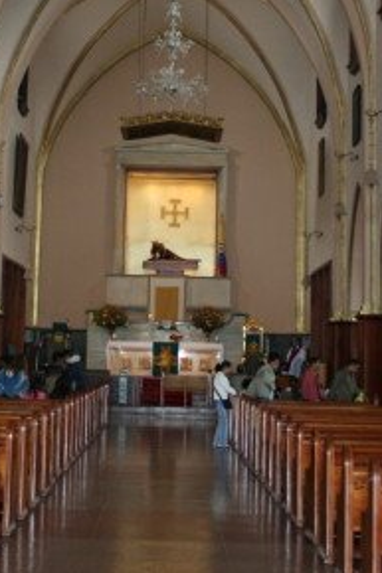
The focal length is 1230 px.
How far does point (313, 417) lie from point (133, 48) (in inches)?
864

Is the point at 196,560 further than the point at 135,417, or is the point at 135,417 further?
the point at 135,417

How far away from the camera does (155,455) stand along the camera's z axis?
19.2m

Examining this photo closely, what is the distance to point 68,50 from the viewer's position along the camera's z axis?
3429 centimetres

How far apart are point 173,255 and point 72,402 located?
17546 millimetres

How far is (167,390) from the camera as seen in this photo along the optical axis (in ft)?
101

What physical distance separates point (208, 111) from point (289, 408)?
19.8 m

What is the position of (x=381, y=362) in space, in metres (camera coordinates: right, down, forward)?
(3.39, 1.34, 22.44)

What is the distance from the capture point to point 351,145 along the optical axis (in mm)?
26741

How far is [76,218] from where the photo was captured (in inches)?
1422

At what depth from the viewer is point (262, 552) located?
11025 millimetres

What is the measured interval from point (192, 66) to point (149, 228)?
16.4ft

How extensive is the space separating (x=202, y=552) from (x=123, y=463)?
7.09 metres

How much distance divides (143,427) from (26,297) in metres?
10.4

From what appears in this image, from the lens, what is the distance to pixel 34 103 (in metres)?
34.5

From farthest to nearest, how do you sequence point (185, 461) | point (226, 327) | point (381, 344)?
point (226, 327), point (381, 344), point (185, 461)

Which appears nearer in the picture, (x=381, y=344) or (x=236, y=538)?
(x=236, y=538)

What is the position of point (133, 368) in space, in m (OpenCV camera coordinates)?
(-1.43, 2.01, 31.08)

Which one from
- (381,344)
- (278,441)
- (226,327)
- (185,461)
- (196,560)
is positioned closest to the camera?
(196,560)

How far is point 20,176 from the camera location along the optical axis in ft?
107

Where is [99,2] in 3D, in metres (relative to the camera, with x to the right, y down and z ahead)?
(-2.50, -7.77, 33.23)

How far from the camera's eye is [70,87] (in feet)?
116
